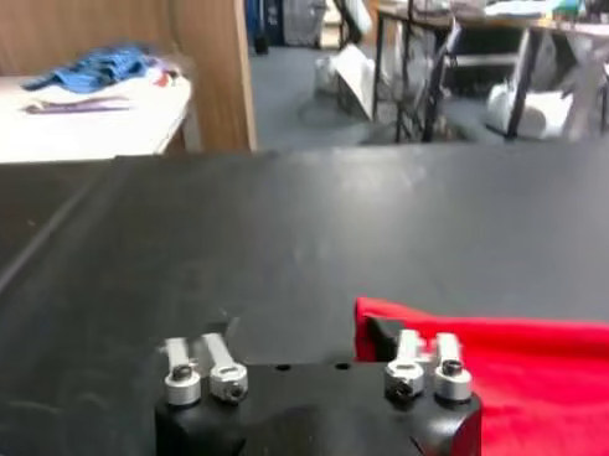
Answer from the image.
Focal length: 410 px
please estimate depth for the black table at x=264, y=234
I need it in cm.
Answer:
around 37.1 cm
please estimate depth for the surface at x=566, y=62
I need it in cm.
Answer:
around 261.1 cm
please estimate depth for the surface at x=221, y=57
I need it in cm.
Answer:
around 93.5 cm
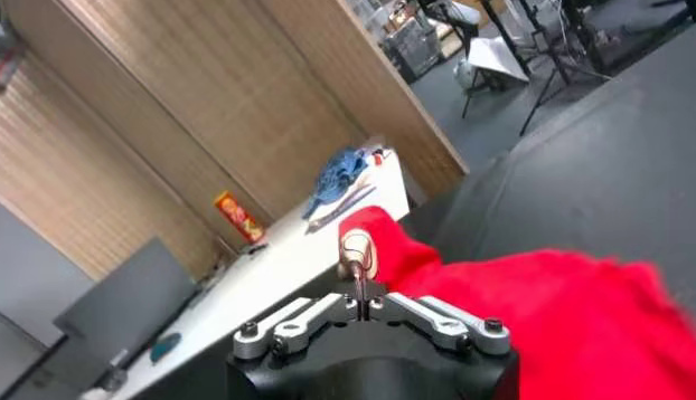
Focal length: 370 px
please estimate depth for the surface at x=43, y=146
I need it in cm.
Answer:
around 144.4 cm
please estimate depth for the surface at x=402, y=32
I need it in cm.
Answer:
around 589.1 cm
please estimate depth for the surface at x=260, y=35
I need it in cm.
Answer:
around 127.4 cm
